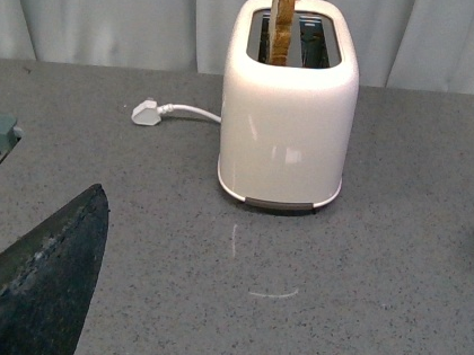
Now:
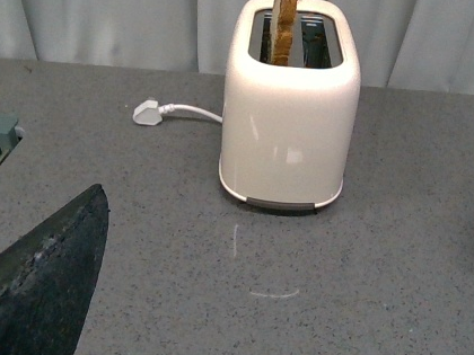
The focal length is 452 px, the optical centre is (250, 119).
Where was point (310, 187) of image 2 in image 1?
[309, 187]
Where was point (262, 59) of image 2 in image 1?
[260, 59]
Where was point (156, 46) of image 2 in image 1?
[155, 46]
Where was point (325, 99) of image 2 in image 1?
[323, 99]
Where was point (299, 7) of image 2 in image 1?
[297, 7]
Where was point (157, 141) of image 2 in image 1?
[156, 141]
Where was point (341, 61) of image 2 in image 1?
[339, 61]
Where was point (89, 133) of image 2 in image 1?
[88, 133]
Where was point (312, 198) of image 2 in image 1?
[310, 198]
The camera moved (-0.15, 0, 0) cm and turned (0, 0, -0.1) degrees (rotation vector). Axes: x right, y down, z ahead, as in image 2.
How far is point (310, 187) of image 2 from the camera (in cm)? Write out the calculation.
Match in image 1: (309, 187)
Lens distortion: small
With the camera's turn undone = (309, 187) rotated by (0, 0, 0.1) degrees = (309, 187)
Shift in x = 309 - 310 = -1 px, too small to triangulate
Depth by eye ≈ 45.6 cm
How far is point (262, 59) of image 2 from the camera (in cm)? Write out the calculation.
Match in image 1: (260, 59)
Lens distortion: small
With the camera's turn undone = (260, 59) rotated by (0, 0, 0.1) degrees = (260, 59)
Shift in x = 260 - 262 = -2 px, too small to triangulate
Depth by eye ≈ 46.7 cm
